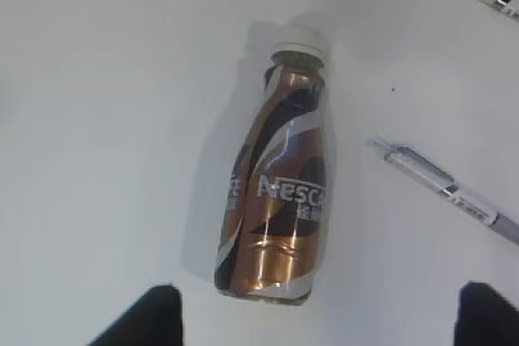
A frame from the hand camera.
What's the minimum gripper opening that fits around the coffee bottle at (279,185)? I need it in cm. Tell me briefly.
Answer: To fit around the coffee bottle at (279,185), the fingers should spread 5.4 centimetres.
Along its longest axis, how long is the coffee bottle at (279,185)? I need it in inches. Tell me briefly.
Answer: Tip to tip, the coffee bottle at (279,185) measures about 6.4 inches.
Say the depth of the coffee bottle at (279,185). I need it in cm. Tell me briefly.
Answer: The coffee bottle at (279,185) sits 35.0 centimetres from the camera.
